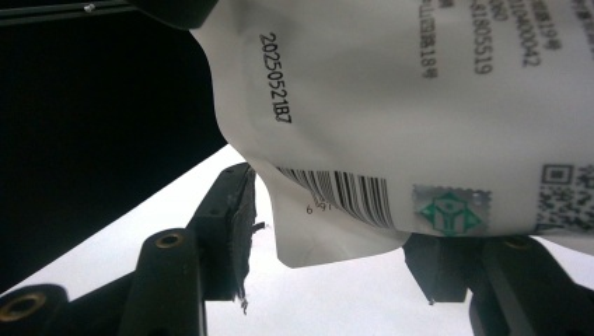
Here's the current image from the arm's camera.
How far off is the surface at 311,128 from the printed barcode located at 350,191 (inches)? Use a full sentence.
A string stretched from the printed barcode located at 350,191 to the surface at 311,128 would measure 0.7 in.
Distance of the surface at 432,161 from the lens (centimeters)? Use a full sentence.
The surface at 432,161 has a depth from the camera of 6.2 cm.
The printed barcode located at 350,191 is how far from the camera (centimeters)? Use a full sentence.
The estimated depth of the printed barcode located at 350,191 from the camera is 7.4 cm.
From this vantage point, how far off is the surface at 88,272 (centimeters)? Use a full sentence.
The camera is separated from the surface at 88,272 by 29.1 cm.
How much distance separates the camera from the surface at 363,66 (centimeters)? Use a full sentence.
The surface at 363,66 sits 6.4 cm from the camera.
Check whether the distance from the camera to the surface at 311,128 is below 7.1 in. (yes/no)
yes
